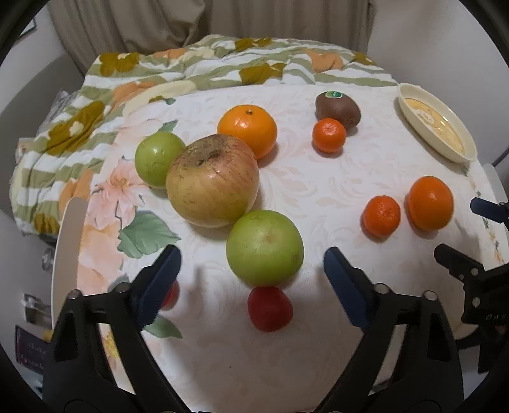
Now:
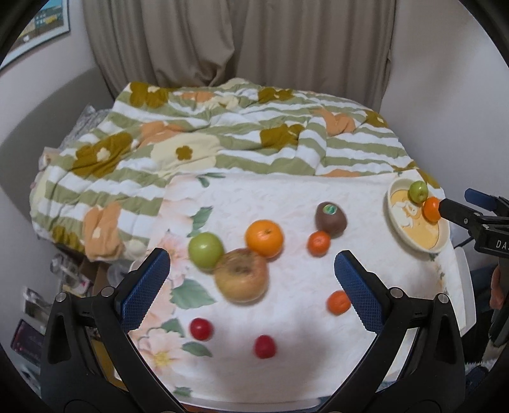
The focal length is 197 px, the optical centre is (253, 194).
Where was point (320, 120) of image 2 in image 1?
[304, 56]
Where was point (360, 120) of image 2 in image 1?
[347, 59]
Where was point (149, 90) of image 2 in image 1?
[120, 57]
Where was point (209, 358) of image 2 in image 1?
[178, 340]
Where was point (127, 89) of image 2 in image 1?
[97, 61]
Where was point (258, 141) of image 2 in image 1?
[238, 79]
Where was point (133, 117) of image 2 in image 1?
[105, 87]
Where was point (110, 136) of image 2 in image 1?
[82, 109]
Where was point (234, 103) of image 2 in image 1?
[210, 54]
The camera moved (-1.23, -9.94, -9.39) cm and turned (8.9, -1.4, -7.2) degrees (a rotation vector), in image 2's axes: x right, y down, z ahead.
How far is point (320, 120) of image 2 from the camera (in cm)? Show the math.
Same point in image 1: (304, 56)
Lens distortion: too large to triangulate
Estimated depth ≈ 81.5 cm
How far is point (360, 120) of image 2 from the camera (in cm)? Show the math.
Same point in image 1: (347, 59)
Lens distortion: too large to triangulate
Estimated depth ≈ 91.0 cm
